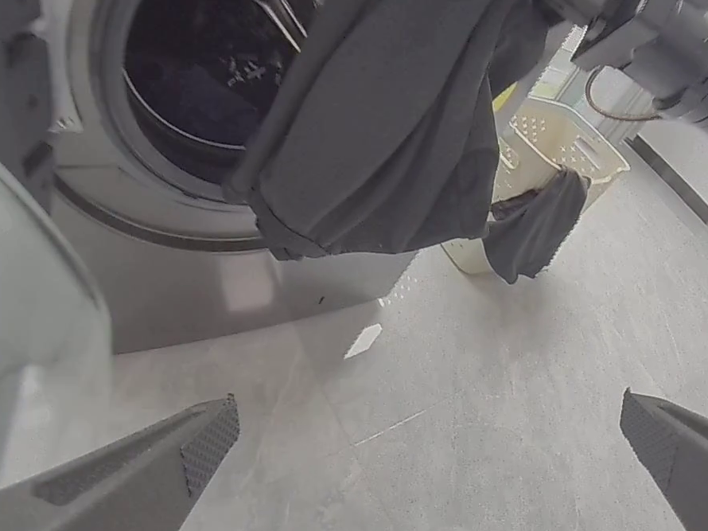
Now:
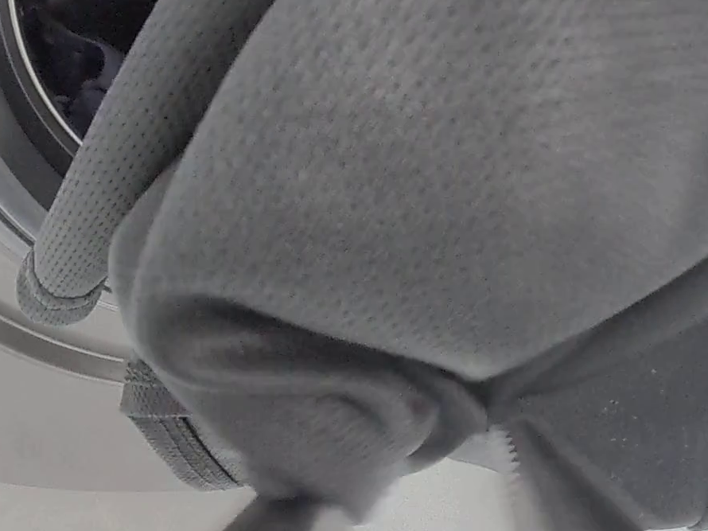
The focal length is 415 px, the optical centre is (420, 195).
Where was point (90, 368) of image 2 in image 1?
[206, 248]
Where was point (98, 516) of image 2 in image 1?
[212, 354]
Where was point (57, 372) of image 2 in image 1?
[189, 255]
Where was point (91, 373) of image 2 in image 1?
[207, 251]
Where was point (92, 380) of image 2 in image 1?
[208, 255]
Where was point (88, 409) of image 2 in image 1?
[205, 276]
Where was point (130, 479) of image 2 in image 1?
[229, 325]
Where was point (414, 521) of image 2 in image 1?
[422, 334]
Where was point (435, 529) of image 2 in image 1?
[438, 339]
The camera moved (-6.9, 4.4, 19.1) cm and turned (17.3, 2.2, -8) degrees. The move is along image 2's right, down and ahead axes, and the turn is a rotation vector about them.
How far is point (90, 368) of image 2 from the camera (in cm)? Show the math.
In image 1: (206, 248)
Lens distortion: too large to triangulate
Depth ≈ 19.8 cm
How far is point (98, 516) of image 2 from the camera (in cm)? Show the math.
In image 1: (212, 354)
Lens distortion: too large to triangulate
Depth ≈ 25.9 cm
